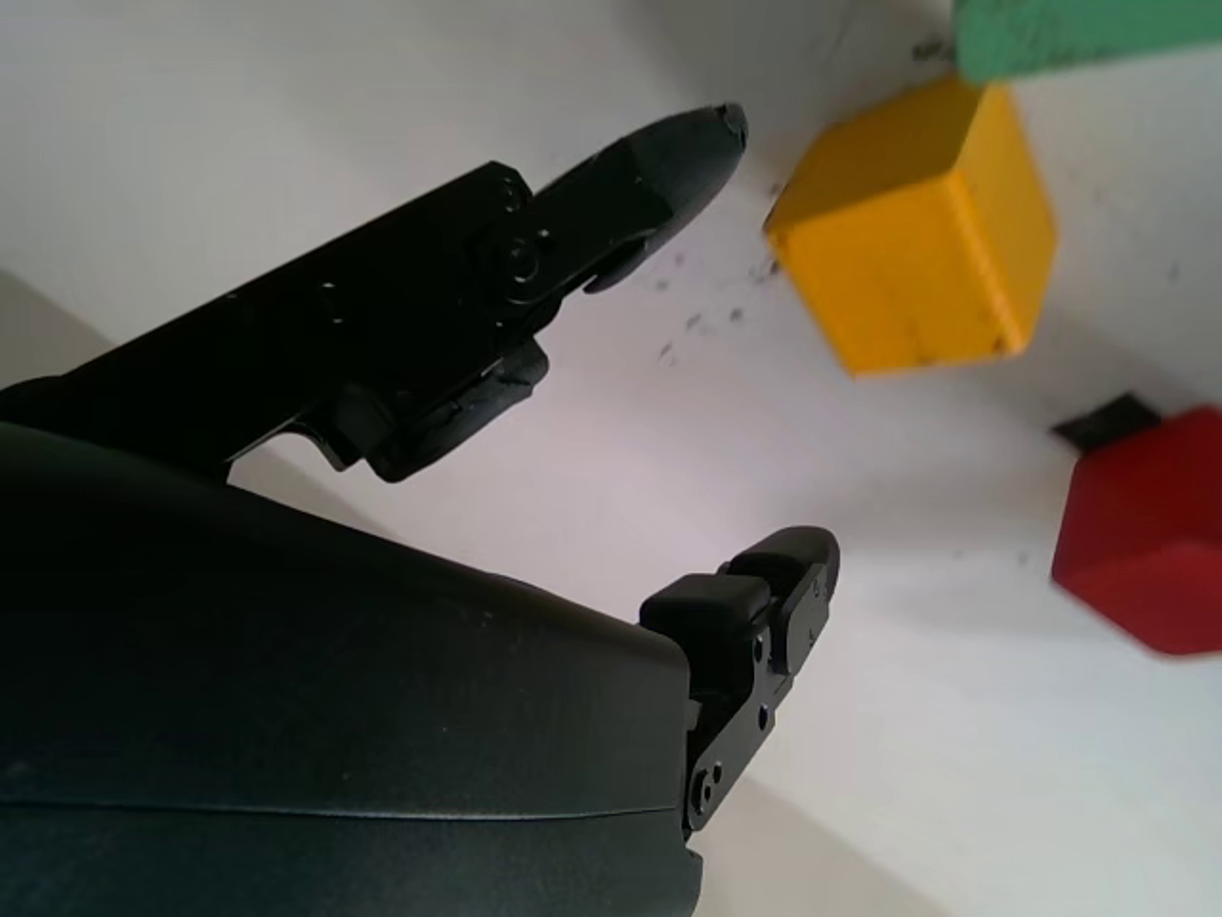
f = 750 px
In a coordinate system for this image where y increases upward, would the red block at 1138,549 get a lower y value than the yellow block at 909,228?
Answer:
Yes.
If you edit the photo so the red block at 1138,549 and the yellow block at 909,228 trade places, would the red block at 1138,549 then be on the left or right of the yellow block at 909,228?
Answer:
Left.
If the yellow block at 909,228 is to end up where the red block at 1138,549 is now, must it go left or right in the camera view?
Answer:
Right.
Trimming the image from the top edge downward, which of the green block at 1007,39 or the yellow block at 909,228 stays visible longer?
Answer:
The yellow block.
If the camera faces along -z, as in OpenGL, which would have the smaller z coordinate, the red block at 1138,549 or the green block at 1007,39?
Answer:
The red block.
